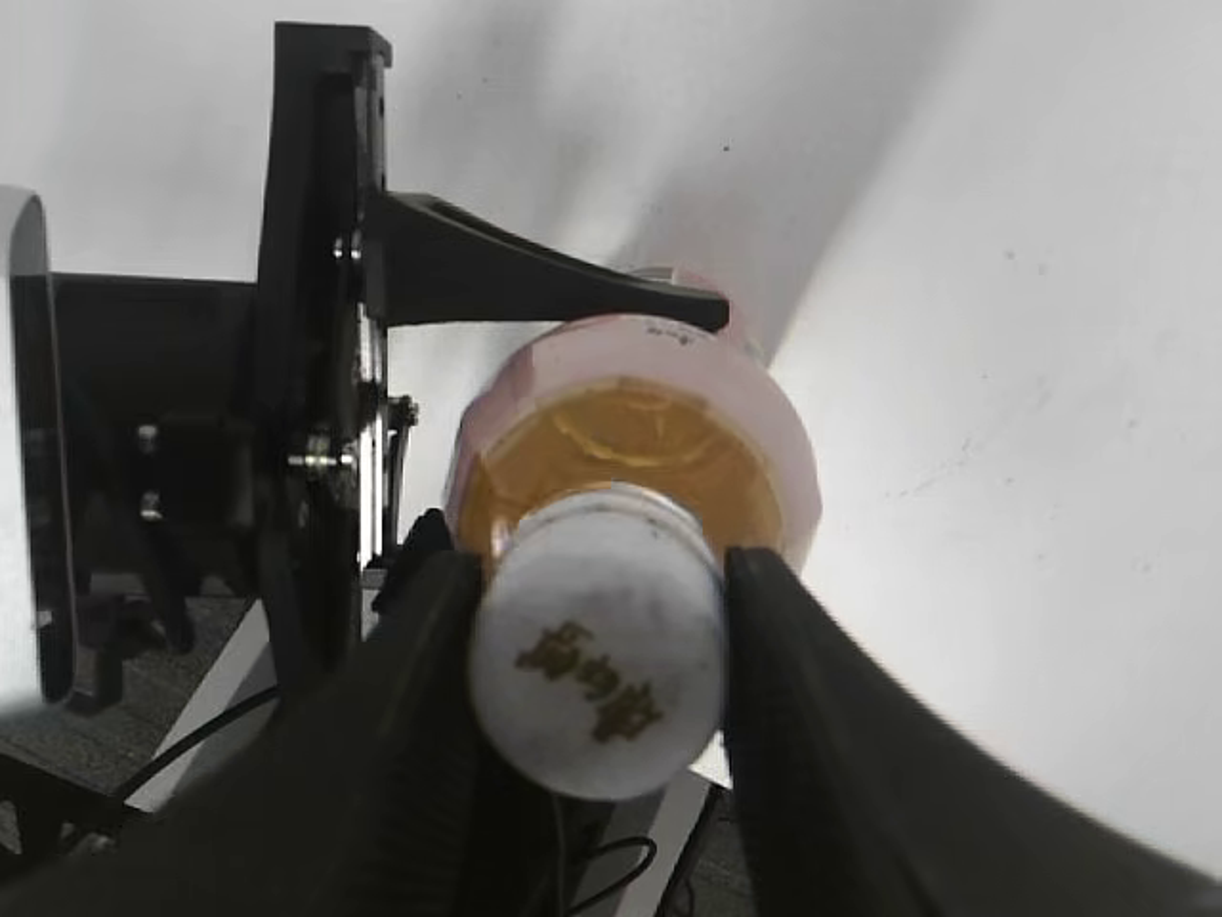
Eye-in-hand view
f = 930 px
[INFO] the cap distance from viewpoint (millimeters): 102
[INFO] the cap_width (millimeters): 28
